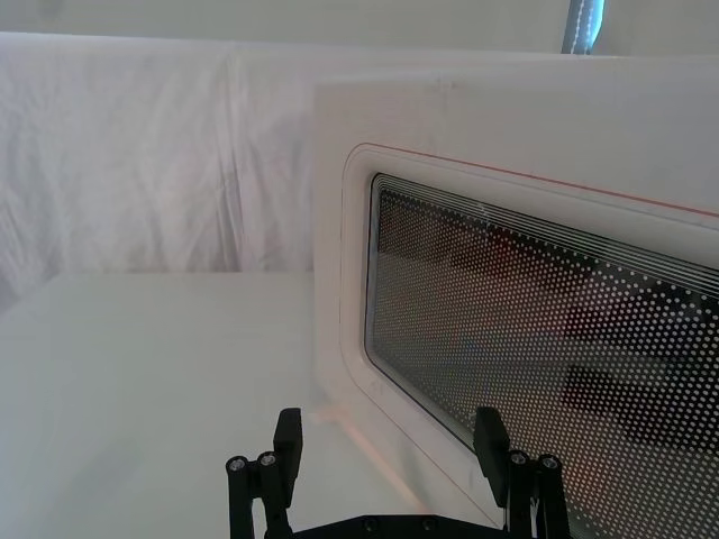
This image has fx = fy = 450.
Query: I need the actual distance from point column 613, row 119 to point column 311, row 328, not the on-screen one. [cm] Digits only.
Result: 40
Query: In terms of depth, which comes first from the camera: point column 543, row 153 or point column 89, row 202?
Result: point column 543, row 153
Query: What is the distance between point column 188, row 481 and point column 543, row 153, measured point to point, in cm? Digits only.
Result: 30
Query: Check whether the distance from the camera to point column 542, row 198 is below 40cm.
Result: Yes
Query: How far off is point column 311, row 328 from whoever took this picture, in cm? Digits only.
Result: 49
